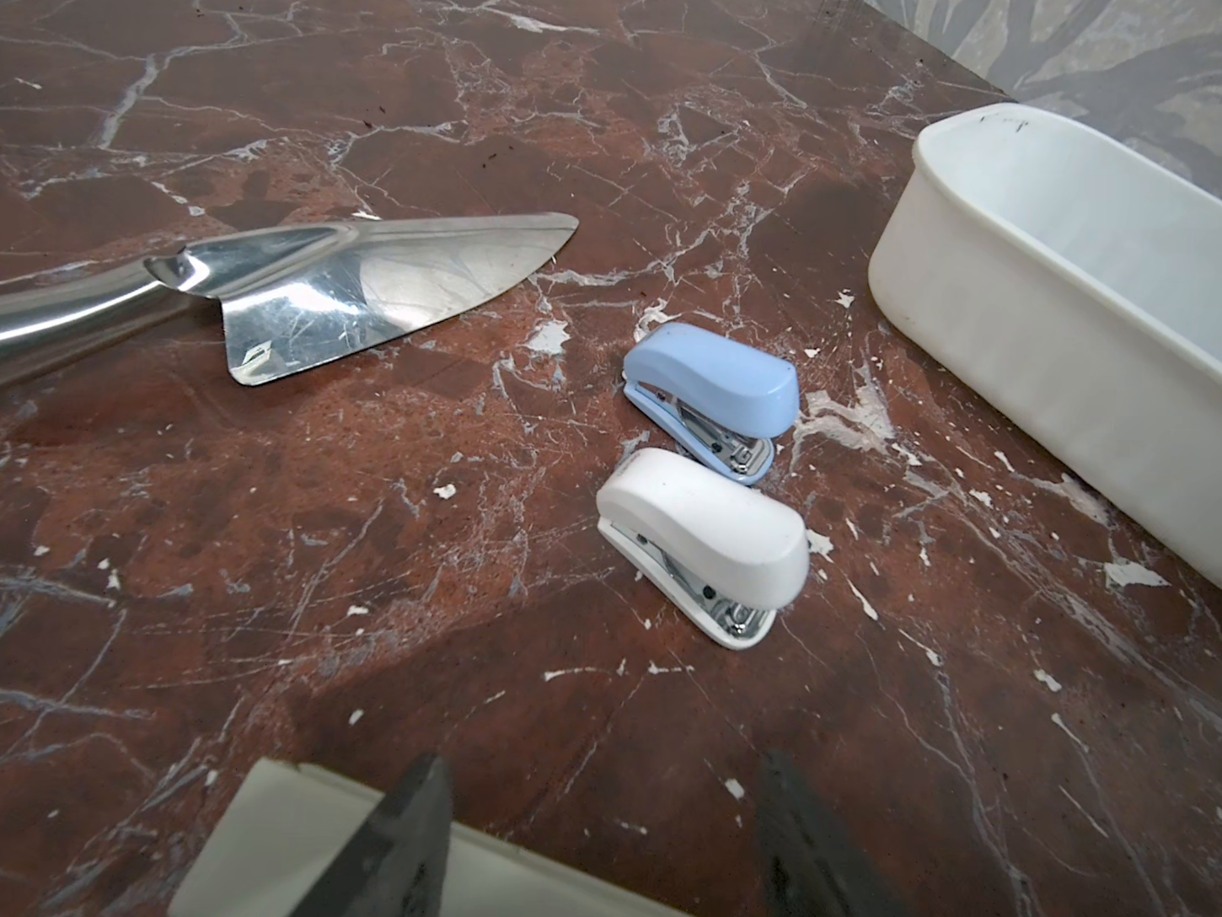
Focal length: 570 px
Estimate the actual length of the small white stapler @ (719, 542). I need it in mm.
It comes to about 57 mm.
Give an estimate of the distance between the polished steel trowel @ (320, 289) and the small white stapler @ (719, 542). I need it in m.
Roughly 0.151 m in a straight line.
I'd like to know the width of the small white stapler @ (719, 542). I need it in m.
Somewhere near 0.040 m.
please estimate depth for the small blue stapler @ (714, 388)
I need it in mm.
Depth: 187 mm.
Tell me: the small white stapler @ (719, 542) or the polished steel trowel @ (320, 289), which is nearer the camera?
Pretty sure it's the small white stapler.
